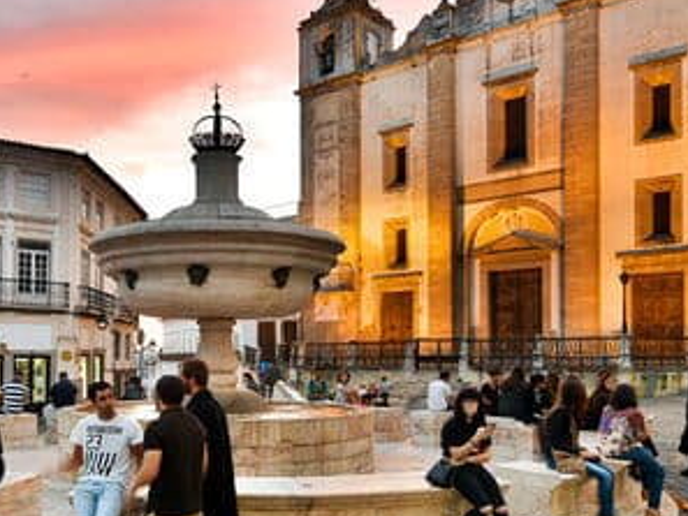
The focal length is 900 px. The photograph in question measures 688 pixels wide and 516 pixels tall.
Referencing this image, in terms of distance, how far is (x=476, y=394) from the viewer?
6.90 meters

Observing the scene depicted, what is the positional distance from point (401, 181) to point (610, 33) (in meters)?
10.7

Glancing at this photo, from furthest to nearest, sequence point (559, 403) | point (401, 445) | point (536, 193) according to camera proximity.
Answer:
point (536, 193)
point (401, 445)
point (559, 403)

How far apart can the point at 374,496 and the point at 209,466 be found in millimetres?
1359

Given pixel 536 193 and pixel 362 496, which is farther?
pixel 536 193

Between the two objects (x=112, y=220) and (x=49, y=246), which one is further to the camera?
(x=112, y=220)

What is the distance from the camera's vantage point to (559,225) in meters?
35.1

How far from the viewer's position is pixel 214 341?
34.4ft

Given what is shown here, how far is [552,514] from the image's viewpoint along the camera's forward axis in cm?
734

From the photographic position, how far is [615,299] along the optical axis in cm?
3352

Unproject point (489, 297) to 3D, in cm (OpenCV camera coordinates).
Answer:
(570, 152, 3739)

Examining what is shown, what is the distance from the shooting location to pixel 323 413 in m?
10.9

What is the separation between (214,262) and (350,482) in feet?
11.3

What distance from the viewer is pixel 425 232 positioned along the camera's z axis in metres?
38.8

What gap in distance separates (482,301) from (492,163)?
5.65m

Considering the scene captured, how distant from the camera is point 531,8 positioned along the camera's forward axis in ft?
121

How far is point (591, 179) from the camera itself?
34.4 meters

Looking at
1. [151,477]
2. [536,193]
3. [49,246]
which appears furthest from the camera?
[536,193]

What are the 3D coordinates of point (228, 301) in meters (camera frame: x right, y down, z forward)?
(-1.27, 0.48, 9.81)

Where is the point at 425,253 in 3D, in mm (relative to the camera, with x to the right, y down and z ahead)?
(3301, -234, 38673)

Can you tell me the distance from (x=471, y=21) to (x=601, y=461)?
33.1 metres

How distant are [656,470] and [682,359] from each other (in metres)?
21.9

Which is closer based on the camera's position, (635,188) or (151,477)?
(151,477)
